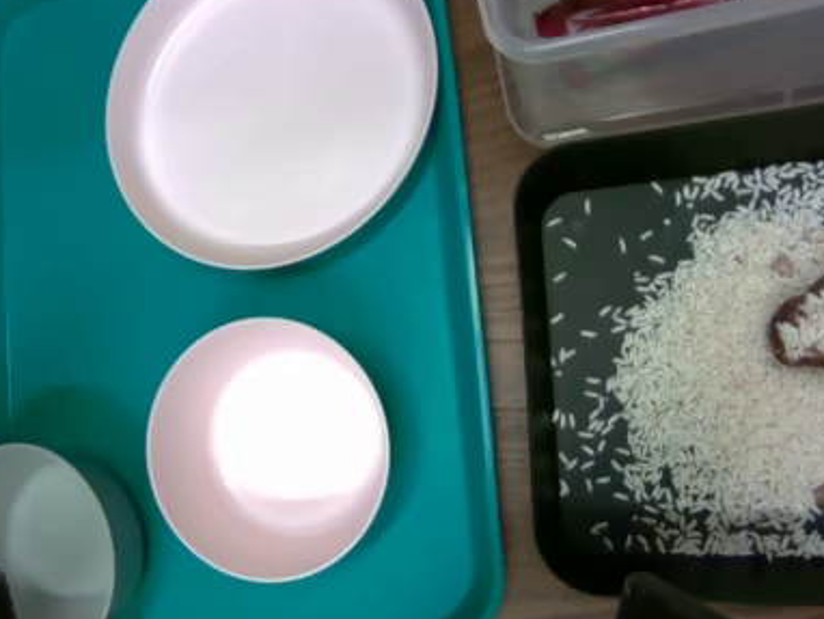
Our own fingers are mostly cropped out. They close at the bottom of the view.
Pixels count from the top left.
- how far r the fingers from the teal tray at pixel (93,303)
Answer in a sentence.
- I estimate 35.0cm.
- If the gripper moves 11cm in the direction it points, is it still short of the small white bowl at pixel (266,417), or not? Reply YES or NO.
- YES
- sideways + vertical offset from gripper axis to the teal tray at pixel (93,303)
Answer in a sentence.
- It's 13.1cm to the left and 7.4cm down.
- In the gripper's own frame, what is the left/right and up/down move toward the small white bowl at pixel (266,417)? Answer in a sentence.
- Go 2.4cm to the left and 10.7cm down.
